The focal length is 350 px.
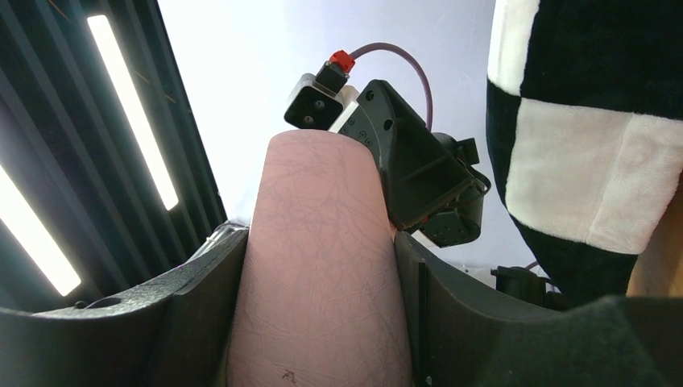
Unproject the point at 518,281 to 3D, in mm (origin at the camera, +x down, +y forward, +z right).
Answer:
(134, 512, 268)

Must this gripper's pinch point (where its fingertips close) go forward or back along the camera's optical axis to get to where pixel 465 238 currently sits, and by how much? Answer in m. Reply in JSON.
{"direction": "forward", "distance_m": 0.216}

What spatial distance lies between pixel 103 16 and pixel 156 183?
3.344 ft

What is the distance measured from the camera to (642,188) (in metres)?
0.31

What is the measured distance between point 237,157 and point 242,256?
0.93 meters

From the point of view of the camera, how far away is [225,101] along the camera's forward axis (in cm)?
90.8

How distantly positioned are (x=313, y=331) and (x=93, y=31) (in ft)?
7.68

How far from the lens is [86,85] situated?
6.071ft

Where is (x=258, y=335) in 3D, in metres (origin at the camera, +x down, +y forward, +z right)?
(0.043, 0.102, -0.024)

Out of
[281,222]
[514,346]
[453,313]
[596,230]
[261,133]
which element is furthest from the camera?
[261,133]

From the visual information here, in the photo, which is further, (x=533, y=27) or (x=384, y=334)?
(x=533, y=27)

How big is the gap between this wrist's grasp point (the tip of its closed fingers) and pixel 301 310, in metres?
0.05

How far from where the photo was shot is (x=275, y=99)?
0.86 meters

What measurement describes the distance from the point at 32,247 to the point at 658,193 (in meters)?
2.21

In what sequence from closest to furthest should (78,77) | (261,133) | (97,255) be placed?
(261,133), (78,77), (97,255)

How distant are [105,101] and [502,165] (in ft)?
7.25

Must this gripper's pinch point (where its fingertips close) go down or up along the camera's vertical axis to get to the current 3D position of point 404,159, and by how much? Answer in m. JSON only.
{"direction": "up", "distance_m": 0.040}

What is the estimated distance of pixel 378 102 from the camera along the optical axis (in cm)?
24.1

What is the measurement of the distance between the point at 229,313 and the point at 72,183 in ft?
7.37

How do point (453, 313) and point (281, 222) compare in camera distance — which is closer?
point (453, 313)

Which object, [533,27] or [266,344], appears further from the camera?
[533,27]

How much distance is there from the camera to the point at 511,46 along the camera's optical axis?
1.188 feet

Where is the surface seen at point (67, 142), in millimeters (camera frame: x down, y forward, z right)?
(-254, 1773, -1401)

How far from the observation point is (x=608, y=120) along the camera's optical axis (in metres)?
0.31

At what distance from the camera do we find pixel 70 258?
74.37 inches

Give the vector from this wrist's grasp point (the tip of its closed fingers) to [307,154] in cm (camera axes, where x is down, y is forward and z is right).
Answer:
(-3.5, 0.0, -0.7)

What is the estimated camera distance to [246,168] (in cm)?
101.7
